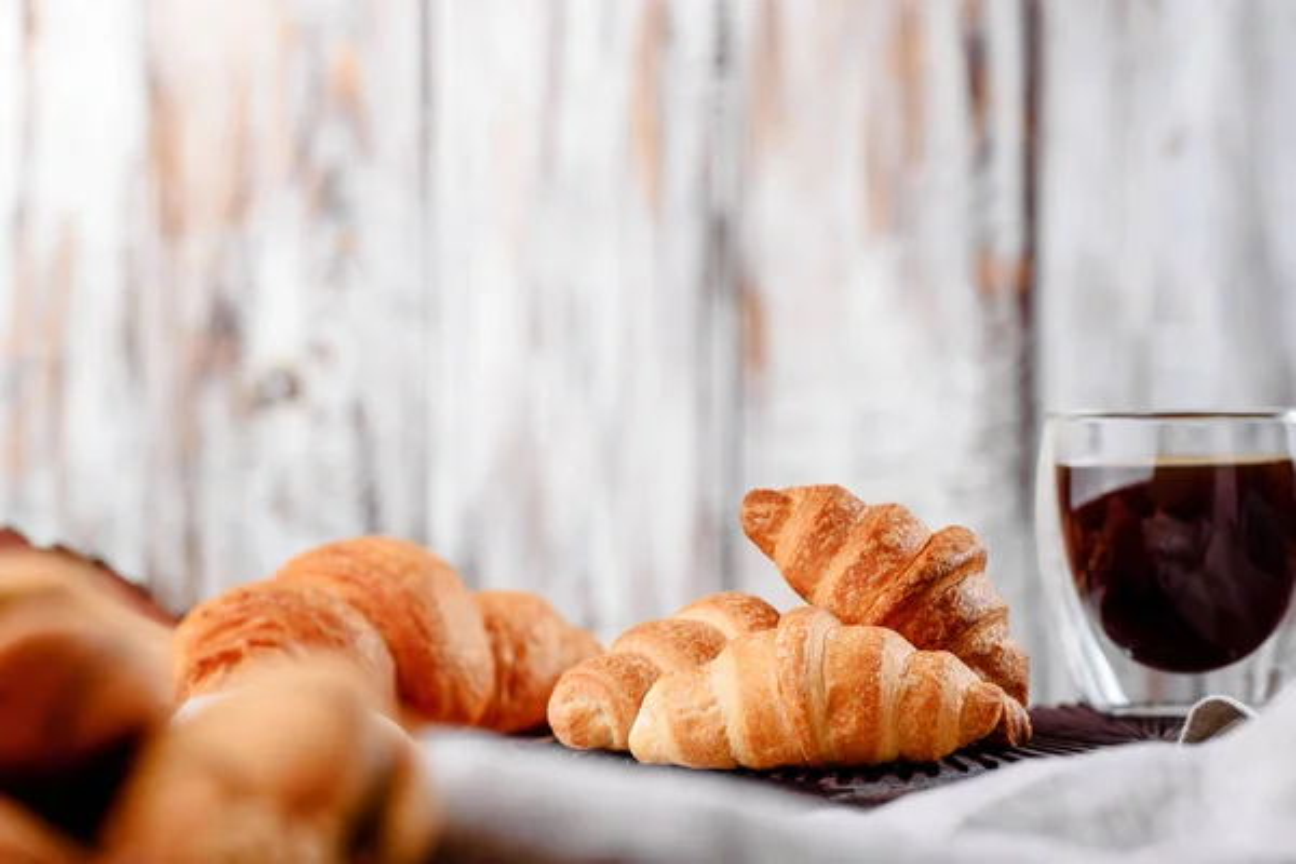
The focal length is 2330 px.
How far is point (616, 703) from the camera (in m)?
0.590
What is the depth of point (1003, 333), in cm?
86.0
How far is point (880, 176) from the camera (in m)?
0.879
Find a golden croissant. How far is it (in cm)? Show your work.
Pixel: (387, 633)
Edges: (193, 612), (599, 651)
Span in the image = √((599 - 193)² + (651 - 612)²) = 408 px
Actual span ≈ 11.5 cm
Distance from the camera = focal length · actual span / span in the image = 2330 · 11.5 / 408 = 65.7 cm
